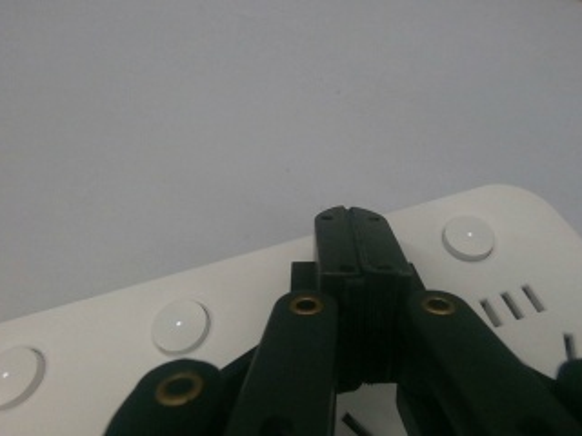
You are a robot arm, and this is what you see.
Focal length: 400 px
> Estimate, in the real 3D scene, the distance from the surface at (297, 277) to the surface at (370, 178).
9.4 centimetres
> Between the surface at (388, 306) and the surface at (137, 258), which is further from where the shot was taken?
The surface at (137, 258)
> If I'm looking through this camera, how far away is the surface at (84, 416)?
9.7 centimetres
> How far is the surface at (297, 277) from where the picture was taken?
9.6 centimetres
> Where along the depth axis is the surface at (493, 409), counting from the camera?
4.8 centimetres
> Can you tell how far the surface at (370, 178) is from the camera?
17.8 centimetres
